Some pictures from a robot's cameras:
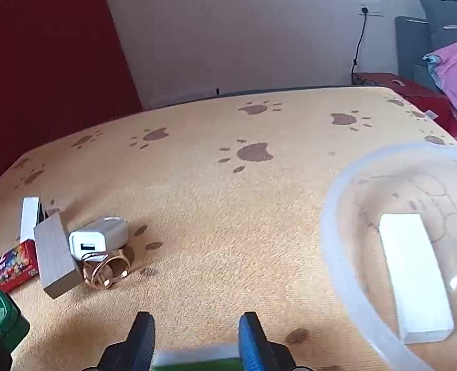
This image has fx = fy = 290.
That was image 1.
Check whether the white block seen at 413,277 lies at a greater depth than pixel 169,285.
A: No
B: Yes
A
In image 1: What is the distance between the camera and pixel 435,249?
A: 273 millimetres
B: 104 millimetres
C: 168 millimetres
C
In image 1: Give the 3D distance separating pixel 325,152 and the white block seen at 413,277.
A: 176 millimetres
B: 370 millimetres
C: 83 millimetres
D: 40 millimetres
A
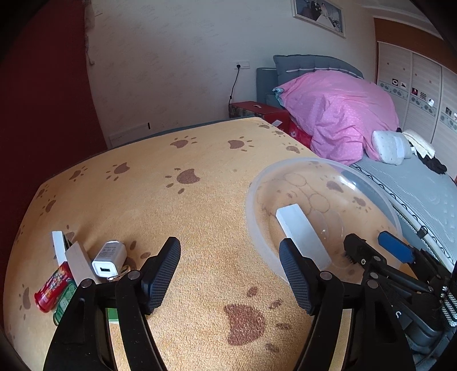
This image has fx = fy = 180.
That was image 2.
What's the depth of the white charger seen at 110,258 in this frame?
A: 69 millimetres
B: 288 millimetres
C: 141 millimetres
C
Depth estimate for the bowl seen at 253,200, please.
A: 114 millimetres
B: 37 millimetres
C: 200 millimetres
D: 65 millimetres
C
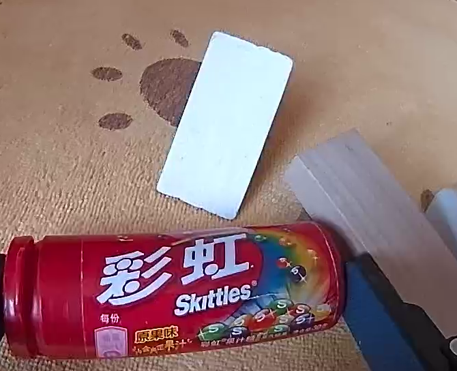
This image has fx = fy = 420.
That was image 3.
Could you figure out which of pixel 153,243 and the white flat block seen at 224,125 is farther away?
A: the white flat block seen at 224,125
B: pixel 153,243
A
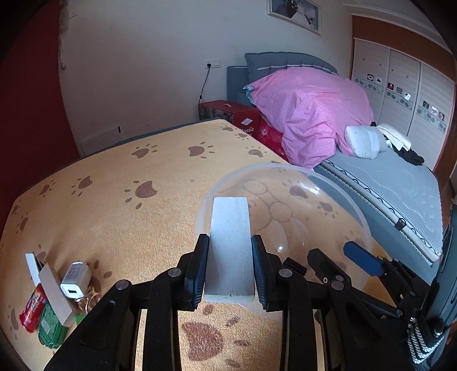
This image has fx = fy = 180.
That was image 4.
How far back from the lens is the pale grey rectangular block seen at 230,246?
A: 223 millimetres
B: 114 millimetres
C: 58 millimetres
B
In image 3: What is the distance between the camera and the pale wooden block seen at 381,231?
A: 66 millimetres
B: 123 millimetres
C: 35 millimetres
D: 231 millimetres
B
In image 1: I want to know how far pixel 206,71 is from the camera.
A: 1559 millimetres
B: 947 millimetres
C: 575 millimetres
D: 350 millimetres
A
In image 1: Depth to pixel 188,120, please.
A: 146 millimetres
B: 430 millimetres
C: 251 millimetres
B
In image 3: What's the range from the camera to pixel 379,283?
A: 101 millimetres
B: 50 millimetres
A
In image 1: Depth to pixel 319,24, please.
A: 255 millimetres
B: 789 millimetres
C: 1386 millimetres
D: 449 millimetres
C
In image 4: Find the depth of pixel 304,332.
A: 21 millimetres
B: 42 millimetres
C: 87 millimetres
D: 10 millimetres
B
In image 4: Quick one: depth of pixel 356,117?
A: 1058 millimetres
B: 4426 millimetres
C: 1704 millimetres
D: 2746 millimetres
A
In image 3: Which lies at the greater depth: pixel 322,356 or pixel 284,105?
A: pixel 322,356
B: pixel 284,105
B
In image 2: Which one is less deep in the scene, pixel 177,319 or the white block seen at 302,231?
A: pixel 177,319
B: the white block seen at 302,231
A
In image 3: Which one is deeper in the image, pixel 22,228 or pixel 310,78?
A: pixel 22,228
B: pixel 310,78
B
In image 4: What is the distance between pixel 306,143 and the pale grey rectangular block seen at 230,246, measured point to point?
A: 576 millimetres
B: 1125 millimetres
B
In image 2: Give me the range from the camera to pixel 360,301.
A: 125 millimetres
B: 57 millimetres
B
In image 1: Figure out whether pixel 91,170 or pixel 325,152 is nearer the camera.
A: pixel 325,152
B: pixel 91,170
A
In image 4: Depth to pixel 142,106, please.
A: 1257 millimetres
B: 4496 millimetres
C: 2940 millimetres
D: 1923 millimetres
A
